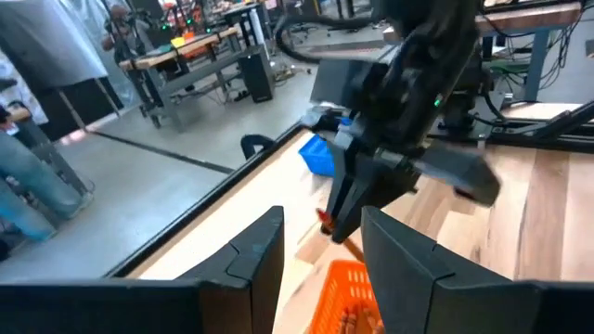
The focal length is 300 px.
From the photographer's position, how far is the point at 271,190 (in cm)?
60.4

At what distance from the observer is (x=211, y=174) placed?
249.9 centimetres

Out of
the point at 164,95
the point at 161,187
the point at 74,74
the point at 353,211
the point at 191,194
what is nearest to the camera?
the point at 353,211

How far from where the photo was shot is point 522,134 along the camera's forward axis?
0.52 meters

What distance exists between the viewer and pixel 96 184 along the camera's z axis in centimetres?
287.8

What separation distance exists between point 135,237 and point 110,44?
9.033 feet

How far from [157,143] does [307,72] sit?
2.23 metres

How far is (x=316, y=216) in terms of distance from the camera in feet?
1.67

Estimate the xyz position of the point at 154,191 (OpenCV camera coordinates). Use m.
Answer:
(-1.199, 0.183, 2.487)

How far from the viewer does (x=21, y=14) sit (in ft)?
10.92

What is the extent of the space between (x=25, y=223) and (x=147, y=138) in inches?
65.24

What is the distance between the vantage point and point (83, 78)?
367.9 centimetres

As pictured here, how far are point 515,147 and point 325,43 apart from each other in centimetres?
489.1

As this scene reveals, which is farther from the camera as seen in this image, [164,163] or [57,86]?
[57,86]

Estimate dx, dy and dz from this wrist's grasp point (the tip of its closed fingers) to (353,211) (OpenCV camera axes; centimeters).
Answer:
(3.3, 1.4, 13.2)

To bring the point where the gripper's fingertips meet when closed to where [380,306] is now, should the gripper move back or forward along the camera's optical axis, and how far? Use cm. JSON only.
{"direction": "back", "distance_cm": 2.2}

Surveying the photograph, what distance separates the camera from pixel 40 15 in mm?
3350

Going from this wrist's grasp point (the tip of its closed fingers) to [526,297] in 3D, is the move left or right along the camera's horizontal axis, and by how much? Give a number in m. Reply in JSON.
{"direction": "right", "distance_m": 0.020}

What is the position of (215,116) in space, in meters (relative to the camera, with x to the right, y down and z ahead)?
(-1.021, -0.652, 3.691)

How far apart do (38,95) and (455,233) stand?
4.94m

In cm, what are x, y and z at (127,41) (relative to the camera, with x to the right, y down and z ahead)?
(-194.4, -145.6, 338.0)

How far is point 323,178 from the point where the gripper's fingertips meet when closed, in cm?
48.7

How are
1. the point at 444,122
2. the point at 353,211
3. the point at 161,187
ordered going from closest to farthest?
1. the point at 353,211
2. the point at 444,122
3. the point at 161,187

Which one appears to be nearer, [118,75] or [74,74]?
[74,74]

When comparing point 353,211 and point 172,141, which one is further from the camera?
point 172,141

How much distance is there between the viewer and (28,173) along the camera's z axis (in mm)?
2143

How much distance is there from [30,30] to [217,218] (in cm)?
438.6
